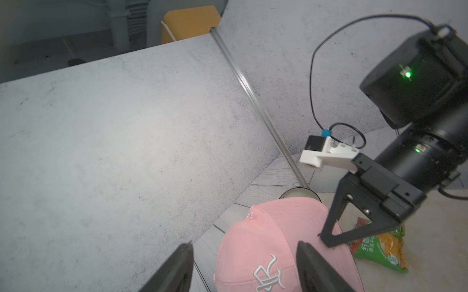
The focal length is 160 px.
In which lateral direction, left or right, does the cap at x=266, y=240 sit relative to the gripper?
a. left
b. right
b.
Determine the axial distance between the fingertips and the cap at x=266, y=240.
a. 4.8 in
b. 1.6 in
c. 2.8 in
c.
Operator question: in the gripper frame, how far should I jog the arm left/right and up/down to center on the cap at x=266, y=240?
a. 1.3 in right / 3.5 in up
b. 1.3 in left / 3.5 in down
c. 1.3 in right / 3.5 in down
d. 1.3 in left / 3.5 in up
c.
